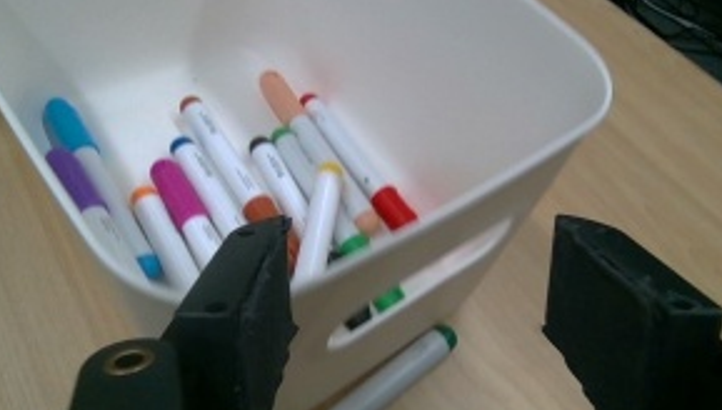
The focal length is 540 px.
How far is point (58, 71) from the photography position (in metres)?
0.311

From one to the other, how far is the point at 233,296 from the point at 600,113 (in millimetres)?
144

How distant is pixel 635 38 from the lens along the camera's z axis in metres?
0.483

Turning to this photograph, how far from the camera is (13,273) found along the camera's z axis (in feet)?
0.873

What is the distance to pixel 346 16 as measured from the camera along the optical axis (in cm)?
30.8

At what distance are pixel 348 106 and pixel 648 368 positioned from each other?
0.287m

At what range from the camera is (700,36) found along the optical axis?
67.88 inches

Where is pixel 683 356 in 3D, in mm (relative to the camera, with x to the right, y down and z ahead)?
(41, 19, 68)

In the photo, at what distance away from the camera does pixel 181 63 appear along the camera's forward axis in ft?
1.164

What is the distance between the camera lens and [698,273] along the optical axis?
0.332 m

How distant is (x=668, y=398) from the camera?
7.0cm

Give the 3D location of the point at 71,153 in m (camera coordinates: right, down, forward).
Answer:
(-0.149, -0.026, 0.281)

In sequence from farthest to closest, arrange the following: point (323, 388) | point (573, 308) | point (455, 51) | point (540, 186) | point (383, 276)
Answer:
point (455, 51) → point (323, 388) → point (540, 186) → point (383, 276) → point (573, 308)

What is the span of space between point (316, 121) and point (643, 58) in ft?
1.022

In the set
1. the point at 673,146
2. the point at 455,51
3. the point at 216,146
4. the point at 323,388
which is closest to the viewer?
the point at 323,388

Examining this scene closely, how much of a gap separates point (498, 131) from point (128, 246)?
0.184m

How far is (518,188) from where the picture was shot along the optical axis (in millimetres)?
167

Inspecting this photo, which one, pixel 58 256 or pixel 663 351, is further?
pixel 58 256

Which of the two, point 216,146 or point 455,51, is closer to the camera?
point 455,51

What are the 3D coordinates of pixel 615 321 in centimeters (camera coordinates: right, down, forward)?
(3.6, 1.7, 7.6)

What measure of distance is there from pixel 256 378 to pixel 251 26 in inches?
12.68

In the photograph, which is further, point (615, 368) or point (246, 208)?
point (246, 208)
